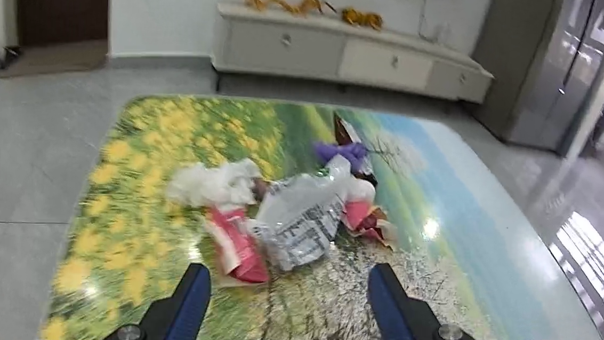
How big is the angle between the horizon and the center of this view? 36 degrees
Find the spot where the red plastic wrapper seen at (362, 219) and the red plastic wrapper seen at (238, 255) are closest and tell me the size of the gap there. 90 millimeters
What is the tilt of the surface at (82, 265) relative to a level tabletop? 0 degrees
